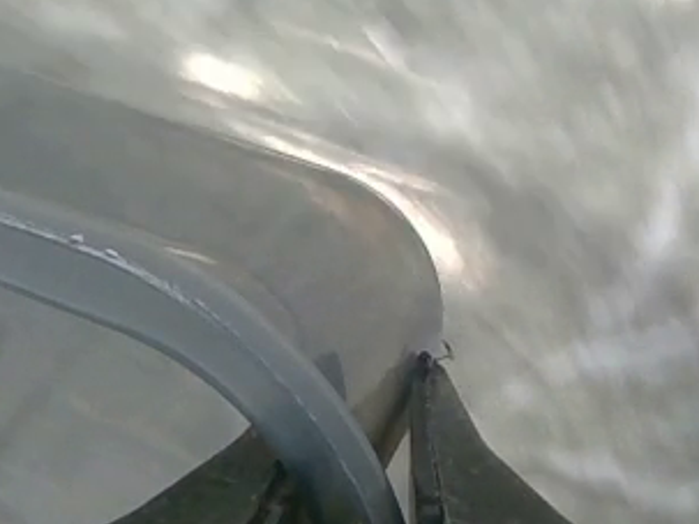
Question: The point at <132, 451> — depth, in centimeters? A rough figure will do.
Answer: 35 cm.

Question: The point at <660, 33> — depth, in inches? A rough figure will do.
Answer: 9 in.

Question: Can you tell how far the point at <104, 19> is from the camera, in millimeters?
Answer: 299 mm.

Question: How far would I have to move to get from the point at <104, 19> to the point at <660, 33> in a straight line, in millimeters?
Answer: 175 mm.

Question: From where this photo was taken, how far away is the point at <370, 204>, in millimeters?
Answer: 285 mm.

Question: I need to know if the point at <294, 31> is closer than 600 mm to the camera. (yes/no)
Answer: Yes.

